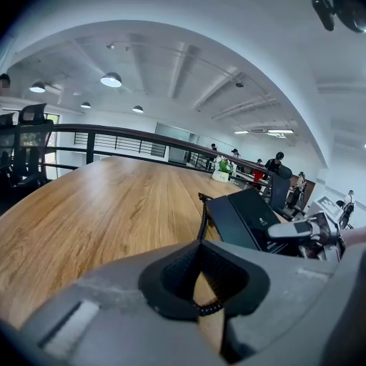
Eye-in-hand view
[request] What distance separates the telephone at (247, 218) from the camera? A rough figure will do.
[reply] About 0.17 meters from the camera.
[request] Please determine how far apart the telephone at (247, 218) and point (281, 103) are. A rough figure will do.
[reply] roughly 4.33 meters
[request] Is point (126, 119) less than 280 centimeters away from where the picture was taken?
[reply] nope
